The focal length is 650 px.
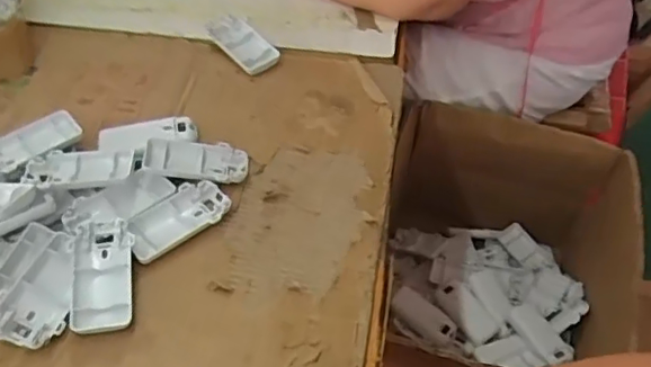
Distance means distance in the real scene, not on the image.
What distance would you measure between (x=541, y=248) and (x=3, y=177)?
0.713 metres

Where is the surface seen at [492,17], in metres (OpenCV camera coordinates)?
(0.209, -0.208, 0.808)

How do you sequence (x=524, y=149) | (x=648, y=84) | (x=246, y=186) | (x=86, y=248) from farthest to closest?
(x=648, y=84), (x=524, y=149), (x=246, y=186), (x=86, y=248)

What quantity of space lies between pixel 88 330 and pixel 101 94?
284 millimetres

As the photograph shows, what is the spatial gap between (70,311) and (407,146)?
22.54 inches

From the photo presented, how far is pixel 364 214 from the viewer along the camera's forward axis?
0.579 meters

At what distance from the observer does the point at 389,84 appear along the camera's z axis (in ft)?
2.253

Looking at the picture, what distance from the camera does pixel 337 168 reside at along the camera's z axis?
618mm

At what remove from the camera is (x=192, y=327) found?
49.4 centimetres

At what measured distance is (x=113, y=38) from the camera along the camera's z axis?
28.75 inches

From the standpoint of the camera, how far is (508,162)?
90.7cm

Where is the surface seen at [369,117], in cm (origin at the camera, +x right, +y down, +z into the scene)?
(4.6, -6.8, 66.5)

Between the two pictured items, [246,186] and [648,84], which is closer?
[246,186]

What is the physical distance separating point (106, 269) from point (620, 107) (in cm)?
75.7

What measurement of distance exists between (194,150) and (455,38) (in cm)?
40.2

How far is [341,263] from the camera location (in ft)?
1.791

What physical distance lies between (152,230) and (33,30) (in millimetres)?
330

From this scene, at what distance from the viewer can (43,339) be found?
1.581ft

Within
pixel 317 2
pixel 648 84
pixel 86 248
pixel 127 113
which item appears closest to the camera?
pixel 86 248

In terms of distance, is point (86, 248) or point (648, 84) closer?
point (86, 248)

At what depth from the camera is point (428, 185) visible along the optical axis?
1004 mm

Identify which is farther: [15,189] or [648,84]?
[648,84]

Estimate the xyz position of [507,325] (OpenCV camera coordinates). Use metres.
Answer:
(0.235, 0.184, 0.833)
